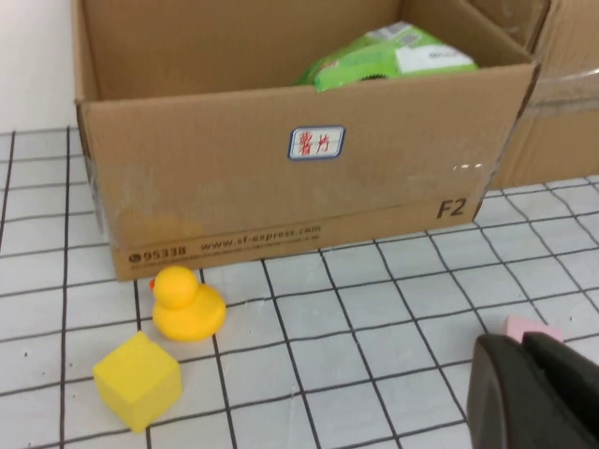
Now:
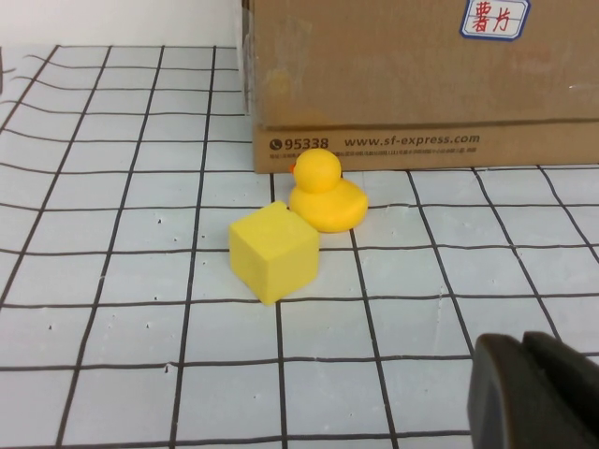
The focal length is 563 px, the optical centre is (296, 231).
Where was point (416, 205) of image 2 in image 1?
[271, 297]
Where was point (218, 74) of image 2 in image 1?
[74, 162]
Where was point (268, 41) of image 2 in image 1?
[112, 184]
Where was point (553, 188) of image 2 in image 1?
[386, 262]
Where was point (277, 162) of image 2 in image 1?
[139, 271]
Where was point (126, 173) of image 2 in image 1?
out of view
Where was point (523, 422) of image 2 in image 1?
on the gripper
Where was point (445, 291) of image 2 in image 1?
[297, 388]
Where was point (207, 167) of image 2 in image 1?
[69, 281]
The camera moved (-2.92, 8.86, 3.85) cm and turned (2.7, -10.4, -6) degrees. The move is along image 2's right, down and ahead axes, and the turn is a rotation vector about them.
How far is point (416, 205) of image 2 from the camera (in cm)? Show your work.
In image 1: (271, 297)
Lens distortion: small
Corrected for the turn = (271, 297) rotated by (-2.7, 10.4, 6) degrees = (365, 327)
Parallax in y = 327 − 205 = 122 px
Pixels from centre = 327 − 231 = 96 px
Depth = (focal length × move down − pixels from centre × move ahead) / parallax = (563 × 8.86 − 96 × 3.85) / 122 = (4988.18 − 369.6) / 122 = 4618.58 / 122 = 37.9 cm
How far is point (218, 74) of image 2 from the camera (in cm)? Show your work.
In image 1: (74, 162)
Lens distortion: small
Corrected for the turn = (74, 162) rotated by (-2.7, 10.4, 6) degrees = (192, 175)
Parallax in y = 175 − 74 = 101 px
Pixels from centre = 175 − 231 = -56 px
Depth = (focal length × move down − pixels from centre × move ahead) / parallax = (563 × 8.86 − (-56) × 3.85) / 101 = (4988.18 − (-215.6)) / 101 = 5203.78 / 101 = 51.5 cm
